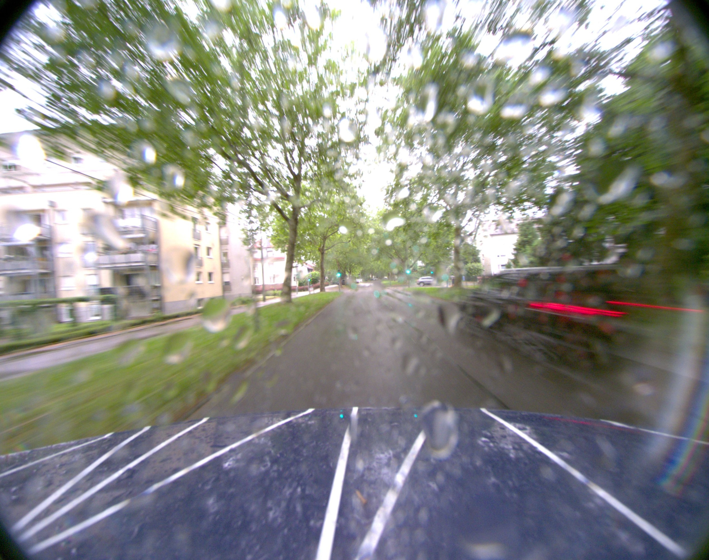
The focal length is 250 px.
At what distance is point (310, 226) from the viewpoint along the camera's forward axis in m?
22.6

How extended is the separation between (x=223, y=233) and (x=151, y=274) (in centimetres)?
986

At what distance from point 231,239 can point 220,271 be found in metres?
3.93

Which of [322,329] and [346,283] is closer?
[322,329]

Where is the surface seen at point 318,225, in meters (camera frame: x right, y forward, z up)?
(-3.42, 23.04, 5.28)

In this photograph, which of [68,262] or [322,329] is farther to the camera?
[68,262]

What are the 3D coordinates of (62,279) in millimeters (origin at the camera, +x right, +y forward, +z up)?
(-24344, 20637, 310)

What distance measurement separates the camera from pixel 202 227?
84.7 feet

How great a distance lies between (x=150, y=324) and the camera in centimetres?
1307

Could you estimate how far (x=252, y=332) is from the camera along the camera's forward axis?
7.94 m

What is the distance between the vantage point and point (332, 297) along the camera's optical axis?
2232cm

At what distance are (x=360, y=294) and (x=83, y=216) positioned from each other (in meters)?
25.7

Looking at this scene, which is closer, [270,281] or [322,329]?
[322,329]

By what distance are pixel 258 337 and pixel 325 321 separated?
3.84 m

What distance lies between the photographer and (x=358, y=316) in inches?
447

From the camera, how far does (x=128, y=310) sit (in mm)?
20899

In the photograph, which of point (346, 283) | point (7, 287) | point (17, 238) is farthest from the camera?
point (346, 283)

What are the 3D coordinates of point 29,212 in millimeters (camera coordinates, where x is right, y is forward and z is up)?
(-27323, 20858, 5851)

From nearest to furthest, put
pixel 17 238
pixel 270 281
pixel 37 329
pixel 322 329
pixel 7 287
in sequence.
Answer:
pixel 322 329 → pixel 37 329 → pixel 17 238 → pixel 7 287 → pixel 270 281

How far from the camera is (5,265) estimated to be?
19270 mm

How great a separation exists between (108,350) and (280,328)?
17.4ft

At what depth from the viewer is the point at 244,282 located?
105 feet

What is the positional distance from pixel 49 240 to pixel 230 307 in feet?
51.1
